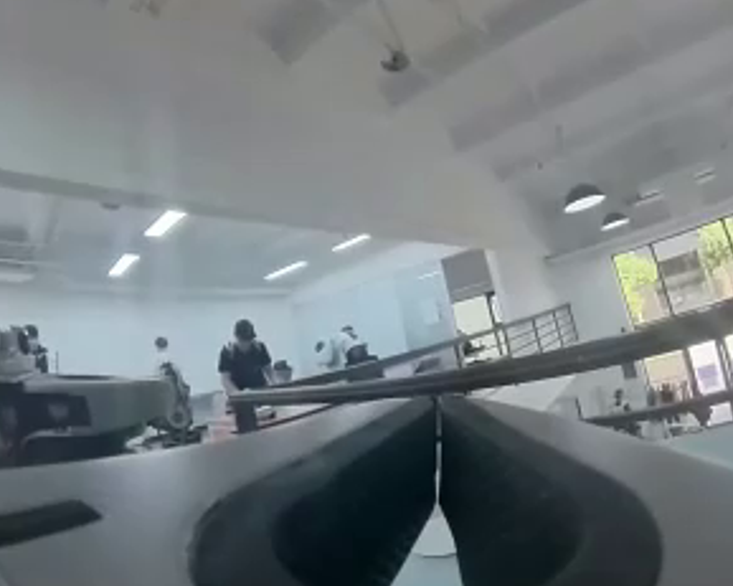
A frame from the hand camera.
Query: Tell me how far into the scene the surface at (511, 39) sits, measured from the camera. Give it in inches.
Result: 115.9
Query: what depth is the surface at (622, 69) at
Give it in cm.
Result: 341.6
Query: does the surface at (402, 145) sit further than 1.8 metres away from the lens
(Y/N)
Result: Y
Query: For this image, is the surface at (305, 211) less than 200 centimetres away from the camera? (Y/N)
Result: N
